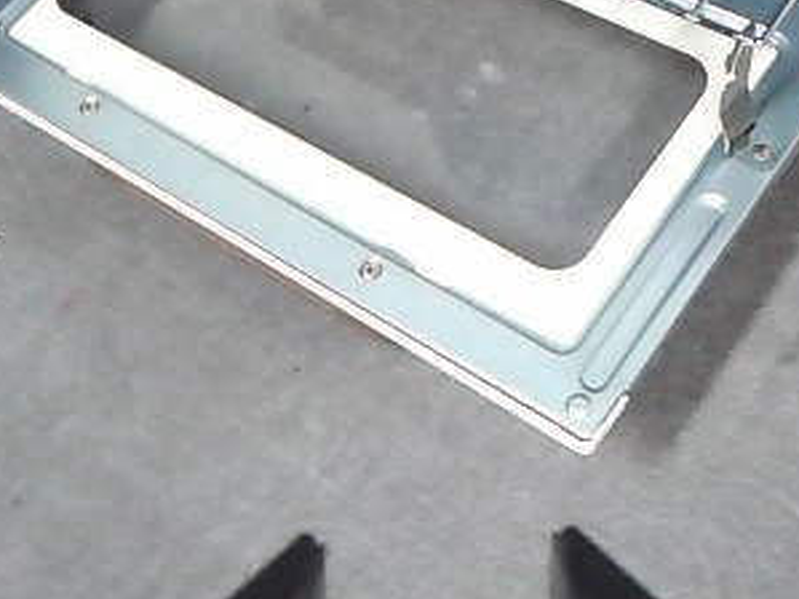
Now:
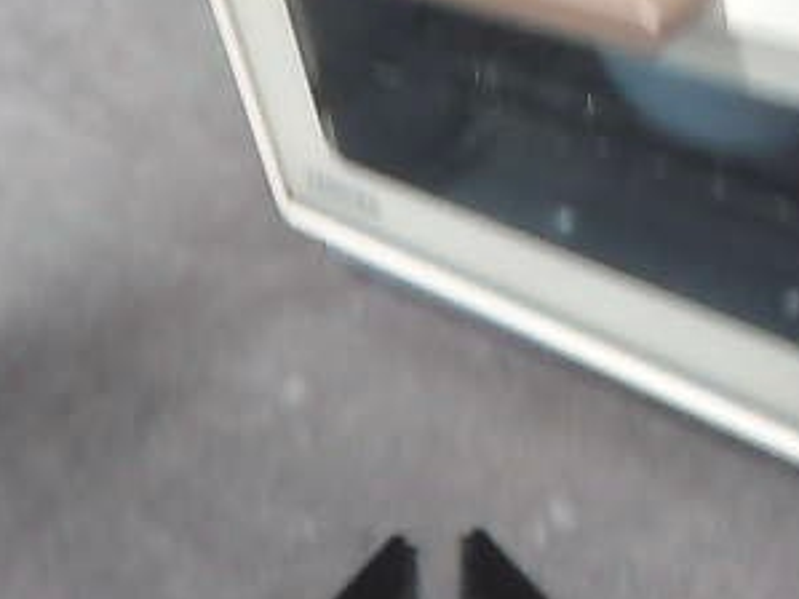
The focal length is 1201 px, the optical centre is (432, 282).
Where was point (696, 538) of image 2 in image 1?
[616, 85]
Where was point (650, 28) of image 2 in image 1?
out of view
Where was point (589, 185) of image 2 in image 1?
out of view
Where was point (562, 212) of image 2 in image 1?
out of view
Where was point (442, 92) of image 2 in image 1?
out of view
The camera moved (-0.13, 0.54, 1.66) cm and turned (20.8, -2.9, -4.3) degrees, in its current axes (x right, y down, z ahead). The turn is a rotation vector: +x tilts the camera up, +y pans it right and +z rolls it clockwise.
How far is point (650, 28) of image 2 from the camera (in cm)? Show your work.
Match in image 1: out of view, so can't triangulate
Depth ≈ 28.3 cm
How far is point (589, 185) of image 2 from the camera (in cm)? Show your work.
Match in image 1: out of view, so can't triangulate
Depth ≈ 39.3 cm
